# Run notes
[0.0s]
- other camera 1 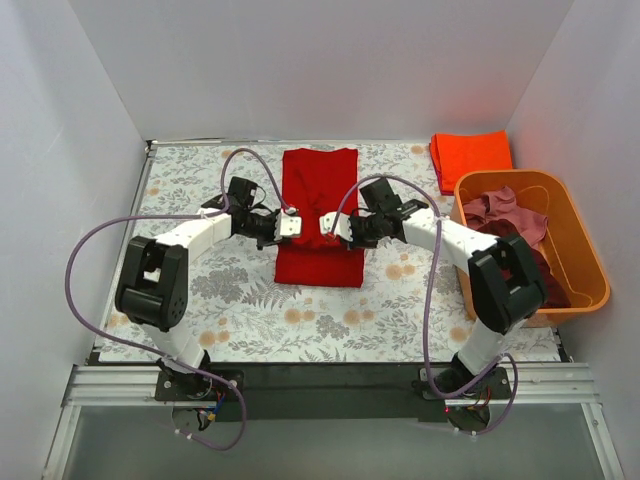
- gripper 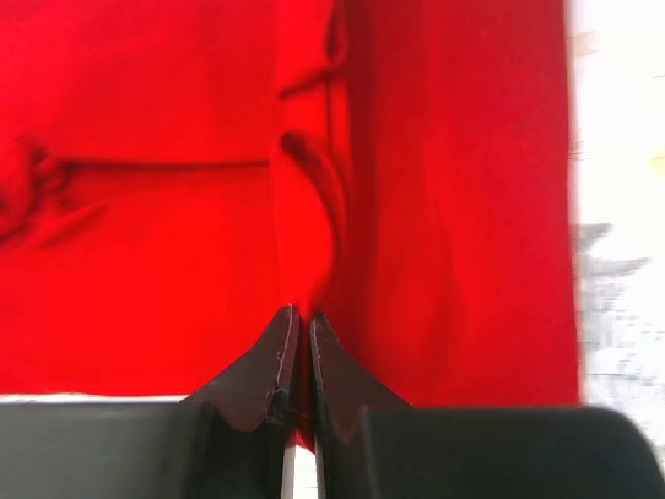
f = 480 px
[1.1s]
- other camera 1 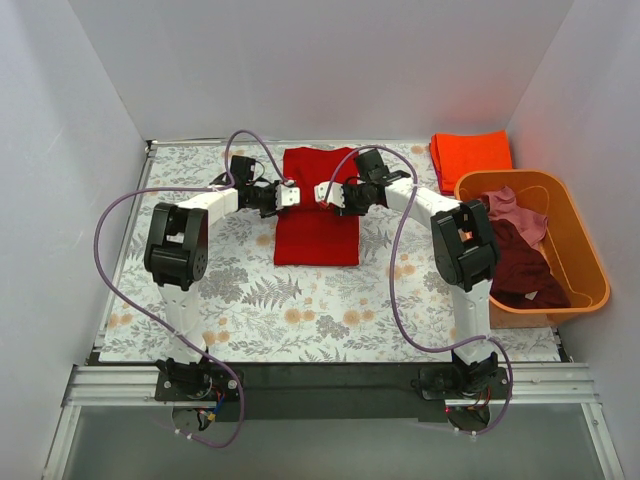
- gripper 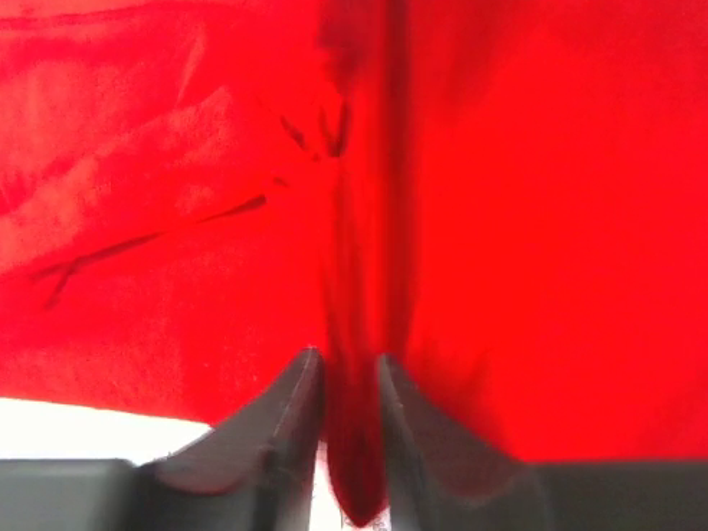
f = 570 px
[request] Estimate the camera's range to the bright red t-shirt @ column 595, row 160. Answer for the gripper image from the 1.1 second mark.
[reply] 14.8cm
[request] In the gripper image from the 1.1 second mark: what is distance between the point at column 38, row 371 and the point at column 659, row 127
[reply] 21.2cm
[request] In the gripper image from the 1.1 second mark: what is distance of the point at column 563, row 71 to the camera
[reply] 15.3cm
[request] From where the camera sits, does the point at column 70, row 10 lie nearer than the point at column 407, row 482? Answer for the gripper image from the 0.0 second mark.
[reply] No
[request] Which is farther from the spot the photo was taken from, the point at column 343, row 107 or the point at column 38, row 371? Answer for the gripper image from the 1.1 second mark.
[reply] The point at column 38, row 371
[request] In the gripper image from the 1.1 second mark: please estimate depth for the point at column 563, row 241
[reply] 14.8cm
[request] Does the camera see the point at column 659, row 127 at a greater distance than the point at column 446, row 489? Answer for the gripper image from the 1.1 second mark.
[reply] Yes
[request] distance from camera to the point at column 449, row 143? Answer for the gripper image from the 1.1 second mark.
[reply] 15.9cm
